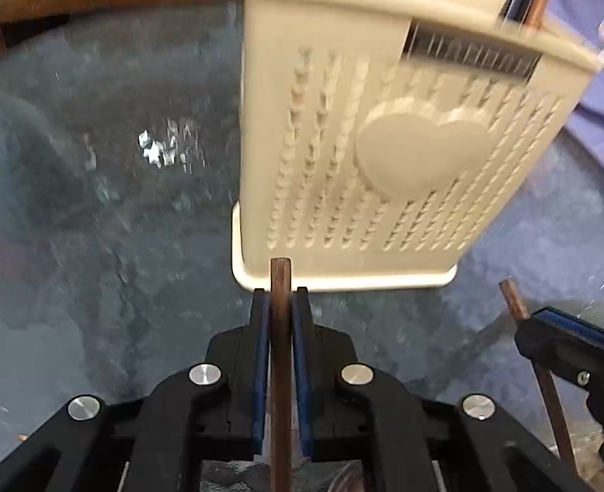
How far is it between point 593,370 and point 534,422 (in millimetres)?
97

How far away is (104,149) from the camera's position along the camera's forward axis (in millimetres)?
260

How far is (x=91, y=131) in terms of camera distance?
0.884 ft

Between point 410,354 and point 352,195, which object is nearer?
point 352,195

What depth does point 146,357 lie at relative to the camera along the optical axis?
0.18 m

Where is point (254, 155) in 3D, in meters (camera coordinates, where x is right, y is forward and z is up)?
(-0.017, 0.137, 0.032)

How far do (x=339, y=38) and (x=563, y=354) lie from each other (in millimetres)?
138

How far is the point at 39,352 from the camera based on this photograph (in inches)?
6.50

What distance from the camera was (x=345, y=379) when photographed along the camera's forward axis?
0.272 ft

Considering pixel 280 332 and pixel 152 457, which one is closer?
pixel 152 457

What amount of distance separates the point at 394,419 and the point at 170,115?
29.3 cm

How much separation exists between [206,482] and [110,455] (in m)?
0.10

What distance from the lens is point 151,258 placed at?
0.701ft

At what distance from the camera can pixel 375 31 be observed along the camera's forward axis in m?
0.10

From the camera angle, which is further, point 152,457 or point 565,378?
point 565,378

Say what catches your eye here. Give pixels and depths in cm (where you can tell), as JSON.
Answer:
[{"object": "cream plastic holder", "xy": [403, 157], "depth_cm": 14.1}, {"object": "brown chopstick", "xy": [281, 414]}, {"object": "round glass table", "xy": [28, 253]}]

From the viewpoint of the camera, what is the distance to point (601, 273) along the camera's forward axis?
26.5 cm

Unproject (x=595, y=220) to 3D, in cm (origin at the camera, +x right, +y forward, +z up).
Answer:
(28.8, 30.6, 1.5)
